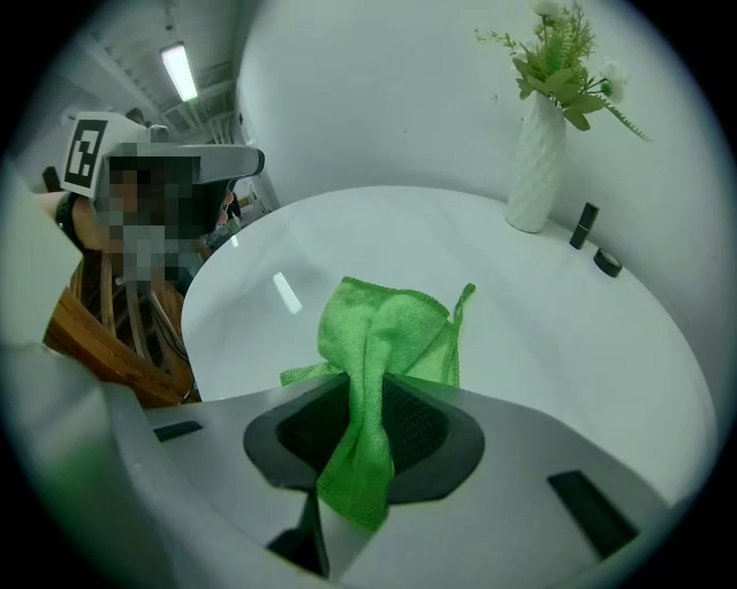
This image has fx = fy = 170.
Q1. what is the distance from camera to the surface at column 245, row 273 minus the distance to the surface at column 350, row 404
In inches, please. A rough figure will do.
A1. 6 inches.

Q2. Length of the straight line joining the surface at column 335, row 143 and the surface at column 427, row 433 (inches)? A rough figure will do.
A2. 36 inches.

Q3. which is deeper the surface at column 335, row 143 or the surface at column 477, row 272
A3. The surface at column 335, row 143.

Q4. Work out how far the surface at column 245, row 273 is from the surface at column 350, row 404. In inches, please. A rough figure will do.
A4. 10 inches.

Q5. How far off is the surface at column 392, row 353 from whoever took this picture (inches)? A rough figure will do.
A5. 5 inches.

